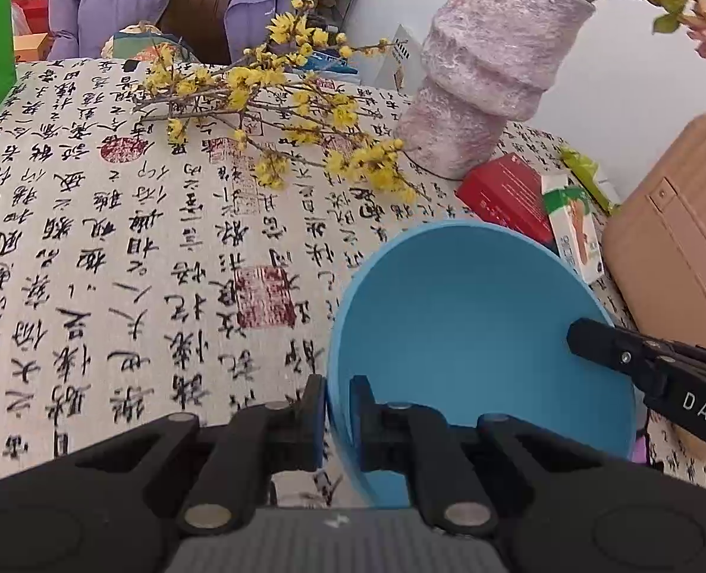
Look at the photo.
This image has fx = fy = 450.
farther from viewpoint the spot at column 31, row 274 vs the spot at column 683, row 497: The spot at column 31, row 274.
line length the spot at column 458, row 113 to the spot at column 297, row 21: 19.7 centimetres.
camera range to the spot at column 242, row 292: 29.9 centimetres.
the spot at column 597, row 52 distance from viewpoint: 62.4 centimetres.
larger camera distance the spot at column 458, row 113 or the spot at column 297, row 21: The spot at column 458, row 113.
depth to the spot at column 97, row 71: 39.4 centimetres.
